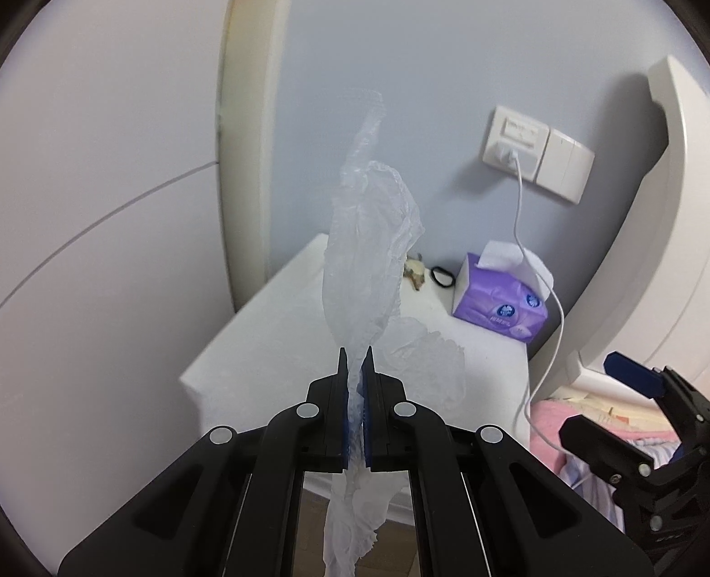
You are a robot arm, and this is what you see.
How far does point (235,478) lie from the point of view of this shot? 2.2 inches.
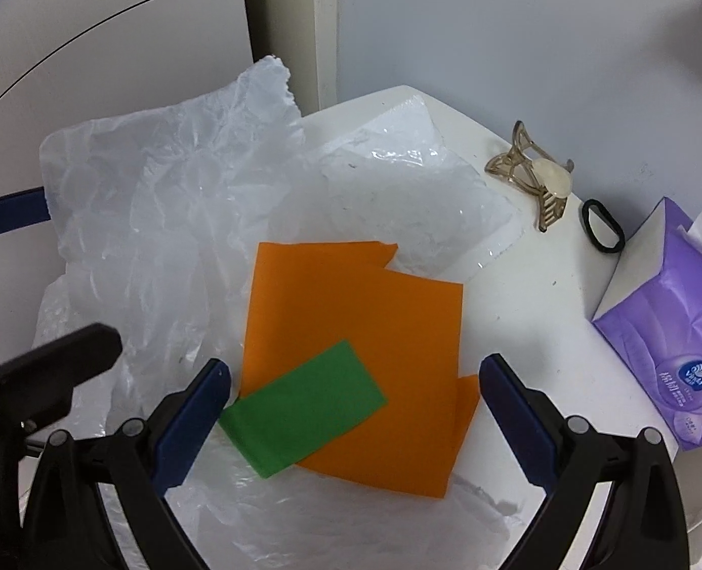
How far does point (464,531) lie from the point of view of this shot? 3.4 inches.
